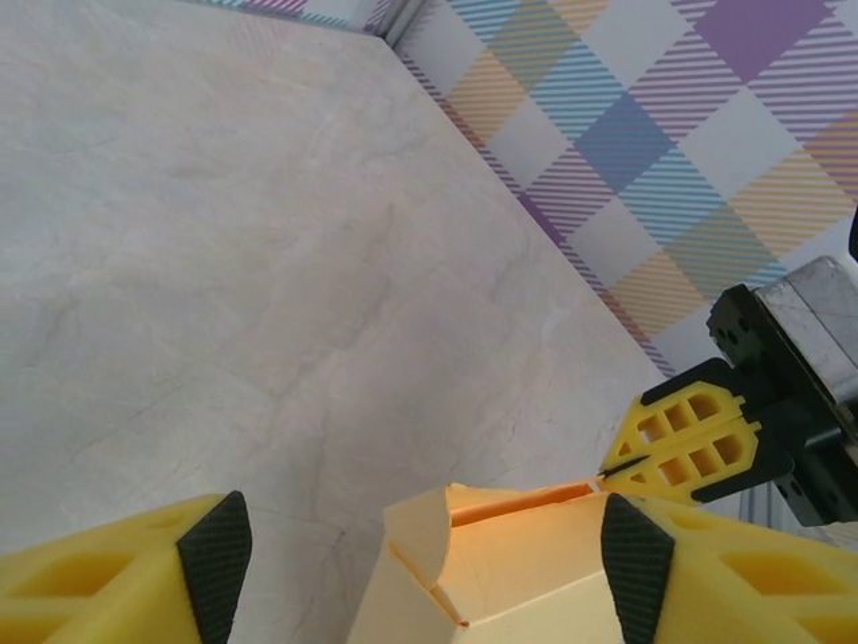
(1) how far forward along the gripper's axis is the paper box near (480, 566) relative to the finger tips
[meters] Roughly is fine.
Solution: 0.06
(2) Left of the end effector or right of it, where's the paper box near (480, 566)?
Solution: right
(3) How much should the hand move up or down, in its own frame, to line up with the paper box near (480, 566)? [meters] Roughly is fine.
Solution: down by 0.09
